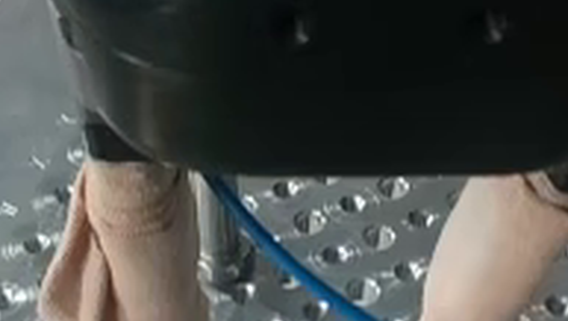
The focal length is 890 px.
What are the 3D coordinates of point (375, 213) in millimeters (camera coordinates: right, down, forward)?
(26, 15, 255)

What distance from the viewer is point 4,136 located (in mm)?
275

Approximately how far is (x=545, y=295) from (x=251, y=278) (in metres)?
0.078

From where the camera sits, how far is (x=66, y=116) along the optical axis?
0.282m

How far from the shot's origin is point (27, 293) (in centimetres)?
23.3

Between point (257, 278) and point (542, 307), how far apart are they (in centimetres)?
7.5

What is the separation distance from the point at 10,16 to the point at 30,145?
0.068 meters

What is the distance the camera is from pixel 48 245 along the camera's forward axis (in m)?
0.245

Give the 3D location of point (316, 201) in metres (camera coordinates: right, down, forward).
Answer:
(0.009, 0.012, 0.258)

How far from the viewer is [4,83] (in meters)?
0.294

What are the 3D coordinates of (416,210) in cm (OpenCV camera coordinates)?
(3.8, 1.4, 25.6)

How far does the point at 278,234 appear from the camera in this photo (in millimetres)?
249

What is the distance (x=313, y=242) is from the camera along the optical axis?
0.808 feet

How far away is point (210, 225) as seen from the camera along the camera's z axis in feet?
0.747

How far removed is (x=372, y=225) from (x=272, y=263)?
0.104 feet

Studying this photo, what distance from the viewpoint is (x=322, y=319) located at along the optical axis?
22.8cm
